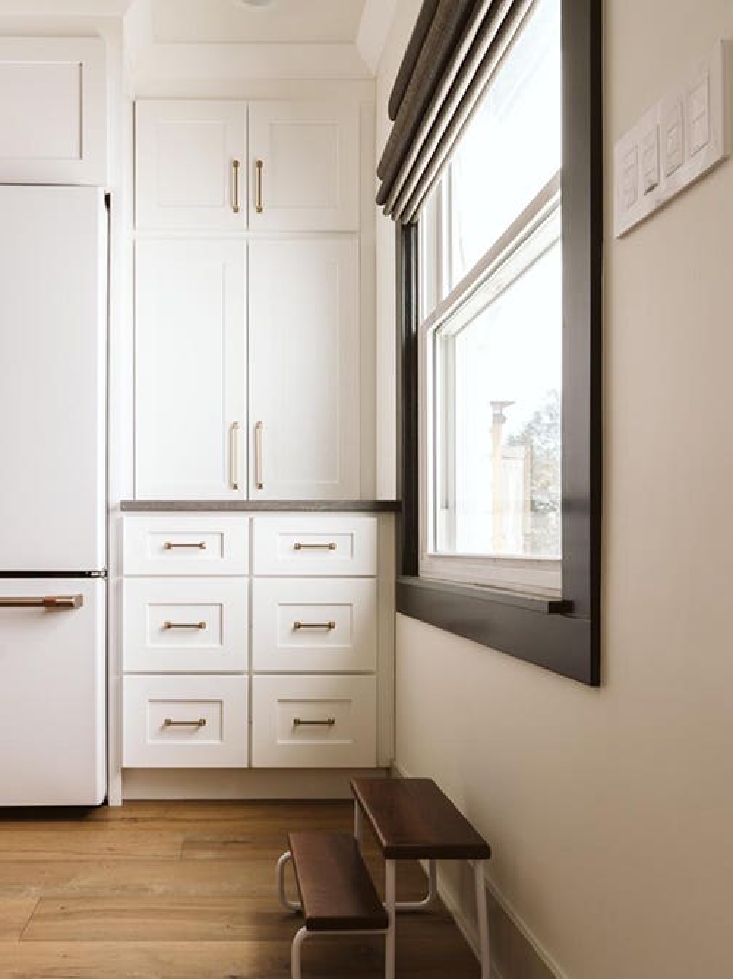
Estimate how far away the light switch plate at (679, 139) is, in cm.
103.8
